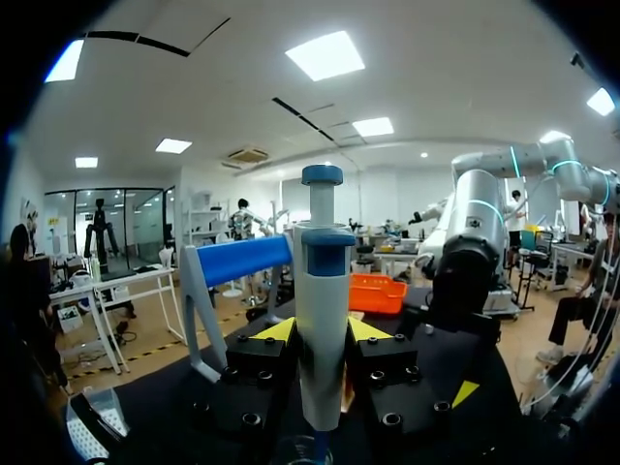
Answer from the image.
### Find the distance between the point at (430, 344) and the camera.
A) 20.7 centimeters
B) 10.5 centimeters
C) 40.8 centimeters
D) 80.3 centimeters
C

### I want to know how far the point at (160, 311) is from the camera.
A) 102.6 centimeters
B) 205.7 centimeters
B

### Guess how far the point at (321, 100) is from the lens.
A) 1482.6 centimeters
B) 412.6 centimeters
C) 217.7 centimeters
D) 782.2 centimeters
C

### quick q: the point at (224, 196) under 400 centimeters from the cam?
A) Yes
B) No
B

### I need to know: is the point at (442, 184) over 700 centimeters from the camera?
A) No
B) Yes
A

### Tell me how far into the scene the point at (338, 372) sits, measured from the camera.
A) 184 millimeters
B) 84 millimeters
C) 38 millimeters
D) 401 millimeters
B

